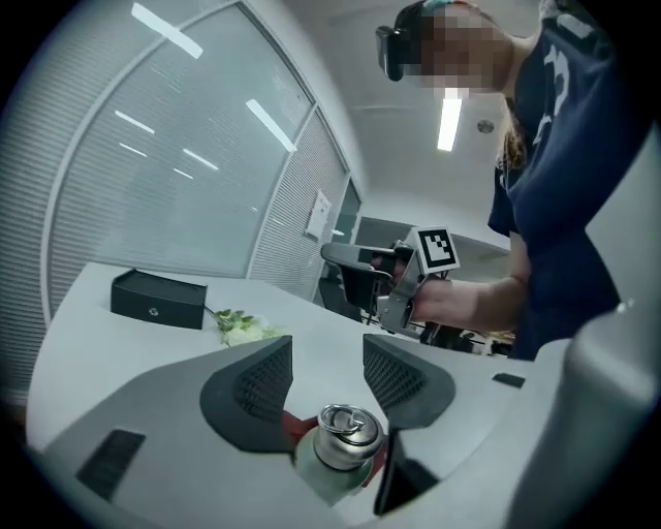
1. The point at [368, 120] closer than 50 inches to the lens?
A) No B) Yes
A)
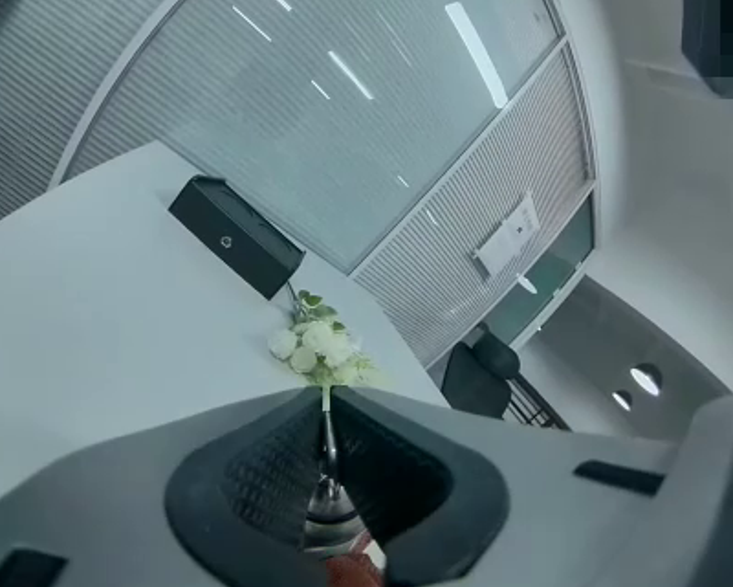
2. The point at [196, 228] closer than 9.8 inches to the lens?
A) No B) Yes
A)
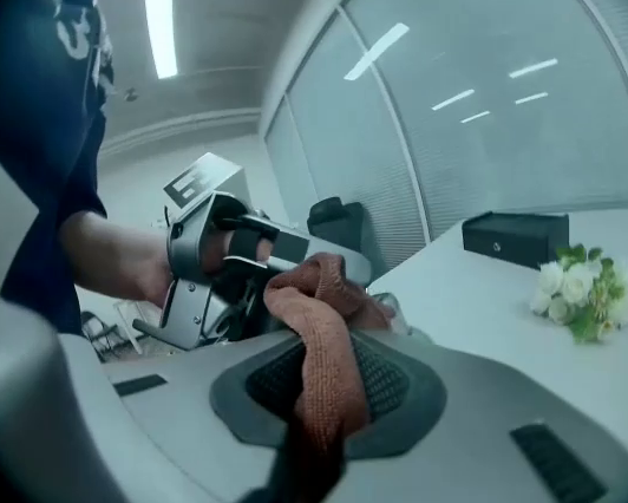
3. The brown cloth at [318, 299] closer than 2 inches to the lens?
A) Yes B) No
B)
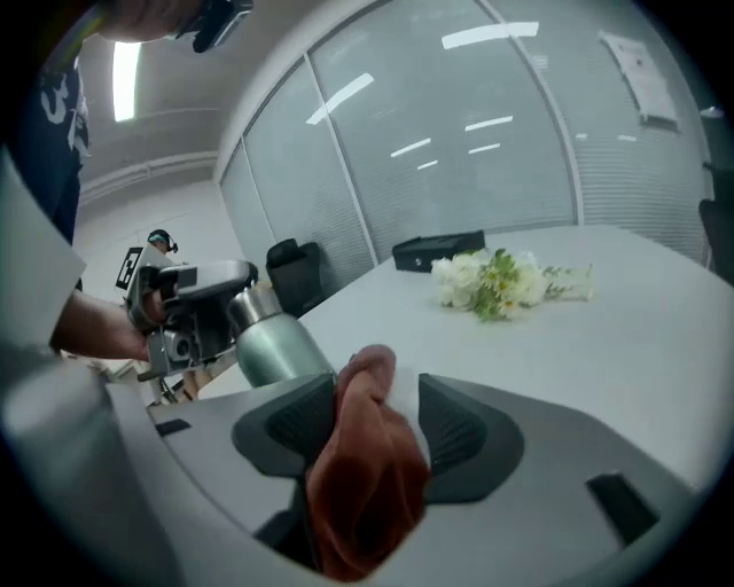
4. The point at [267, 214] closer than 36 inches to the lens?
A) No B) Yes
A)
